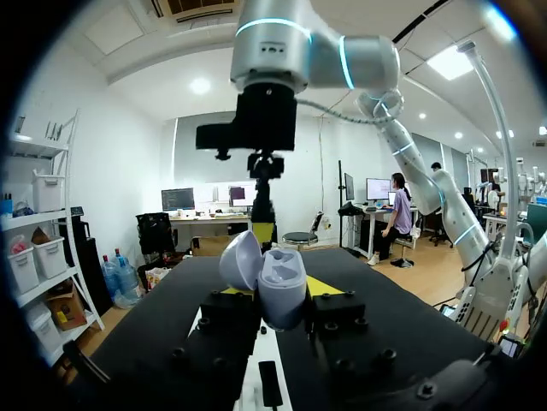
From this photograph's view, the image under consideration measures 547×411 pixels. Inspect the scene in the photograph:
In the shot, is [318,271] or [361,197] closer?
[318,271]

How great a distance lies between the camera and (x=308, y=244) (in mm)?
1698

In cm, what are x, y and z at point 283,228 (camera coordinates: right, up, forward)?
(2.4, -31.4, 295.9)

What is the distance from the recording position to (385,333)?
0.728ft

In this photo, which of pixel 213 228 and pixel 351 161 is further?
pixel 351 161

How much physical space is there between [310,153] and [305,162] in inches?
7.29

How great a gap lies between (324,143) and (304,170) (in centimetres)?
64.2

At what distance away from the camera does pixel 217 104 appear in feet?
7.821

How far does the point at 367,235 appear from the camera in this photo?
250.4cm

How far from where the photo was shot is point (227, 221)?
218.3cm

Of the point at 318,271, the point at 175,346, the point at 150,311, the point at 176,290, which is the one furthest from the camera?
the point at 318,271

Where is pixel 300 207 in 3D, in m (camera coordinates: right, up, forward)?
(0.308, 0.023, 2.985)

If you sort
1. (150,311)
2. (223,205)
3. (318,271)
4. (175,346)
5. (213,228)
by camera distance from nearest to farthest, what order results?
(175,346)
(150,311)
(318,271)
(213,228)
(223,205)

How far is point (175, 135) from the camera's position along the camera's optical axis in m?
2.627

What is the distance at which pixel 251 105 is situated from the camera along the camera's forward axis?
15.9 cm

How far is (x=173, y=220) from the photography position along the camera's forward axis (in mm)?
2084

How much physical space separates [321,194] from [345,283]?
2.681 m

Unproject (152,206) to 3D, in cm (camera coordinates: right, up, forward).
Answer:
(-215.5, 3.8, 244.5)

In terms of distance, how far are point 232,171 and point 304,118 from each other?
5.218 feet

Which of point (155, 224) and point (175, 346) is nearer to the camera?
point (175, 346)

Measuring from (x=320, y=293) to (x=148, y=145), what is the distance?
3254mm

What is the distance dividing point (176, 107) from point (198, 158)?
99.2 cm

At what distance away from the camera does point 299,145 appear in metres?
2.940
